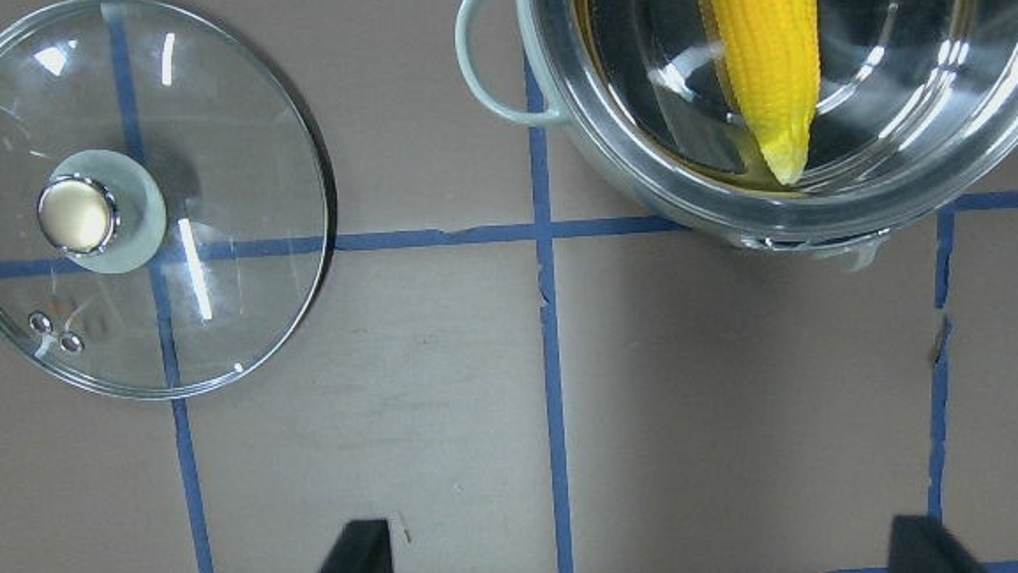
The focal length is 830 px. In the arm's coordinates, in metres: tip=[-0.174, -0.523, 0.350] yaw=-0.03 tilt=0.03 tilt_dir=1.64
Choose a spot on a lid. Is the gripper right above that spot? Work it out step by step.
Lid: pixel (166, 173)
Going straight down, the gripper lands at: (612, 297)
Error right in the picture ≈ -0.266 m
Error up in the picture ≈ 0.079 m
Picture right, in the arm's axes = (cos(yaw), sin(yaw)) = (cos(-0.03), sin(-0.03)) = (1.000, -0.030)
Picture up, in the arm's axes = (-sin(yaw), cos(yaw)) = (0.030, 1.000)
Move = error right × picture right + error up × picture up = -0.266 × (1.000, -0.030) + 0.079 × (0.030, 1.000) = (-0.264, 0.087) m
Target = tip + move = (-0.174, -0.523) + (-0.264, 0.087) = (-0.438, -0.436) m
Distance to move = √((-0.264)² + 0.087²) = 0.278 m
Lined up (within 0.02 m)? 0.278 ≥ 0.02, so no
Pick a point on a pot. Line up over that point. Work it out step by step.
Pot: pixel (955, 20)
Going straight down, the gripper lands at: (612, 297)
Error right in the picture ≈ 0.171 m
Error up in the picture ≈ 0.146 m
Picture right, in the arm's axes = (cos(yaw), sin(yaw)) = (cos(-0.03), sin(-0.03)) = (1.000, -0.030)
Picture up, in the arm's axes = (-sin(yaw), cos(yaw)) = (0.030, 1.000)
Move = error right × picture right + error up × picture up = 0.171 × (1.000, -0.030) + 0.146 × (0.030, 1.000) = (0.175, 0.141) m
Target = tip + move = (-0.174, -0.523) + (0.175, 0.141) = (0.001, -0.382) m
Distance to move = √(0.175² + 0.141²) = 0.225 m
Lined up to begin with (within 0.02 m)? 0.225 ≥ 0.02, so no
